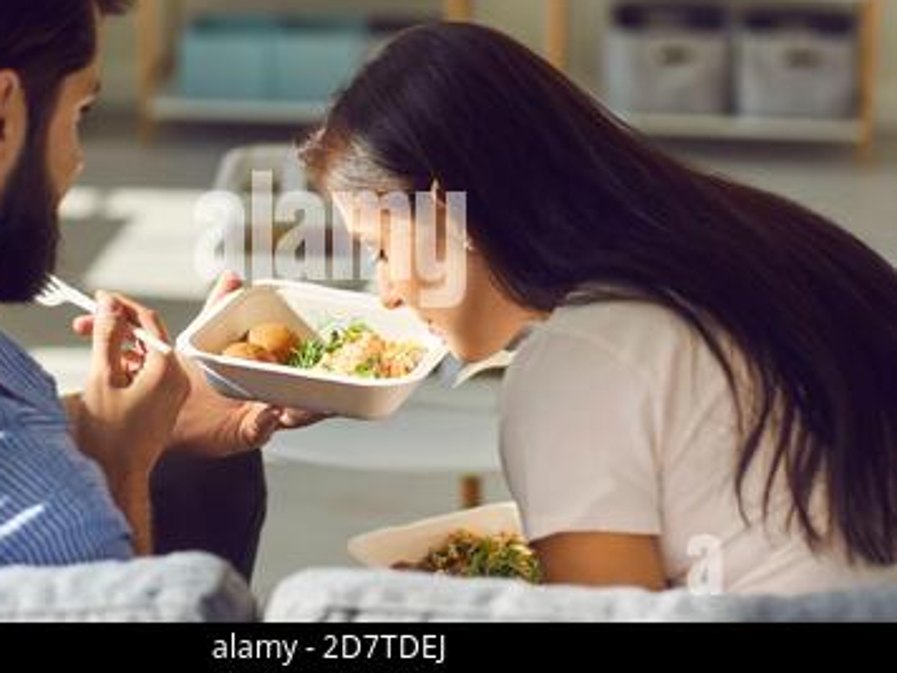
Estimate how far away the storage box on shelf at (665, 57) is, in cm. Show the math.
Edges: (601, 57), (730, 57)
Real size ≈ 27.5 cm
Size in pixels = 730 − 601 = 129 px
Focal length ≈ 2380 px
Distance from the camera = focal length × real size ÷ size in pixels = 2380 × 27.5 ÷ 129 = 507.4 cm
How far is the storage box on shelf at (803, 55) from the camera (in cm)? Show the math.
Edges: (733, 63), (858, 63)
Real size ≈ 26.6 cm
Size in pixels = 858 − 733 = 125 px
Distance from the camera = focal length × real size ÷ size in pixels = 2380 × 26.6 ÷ 125 = 506.5 cm
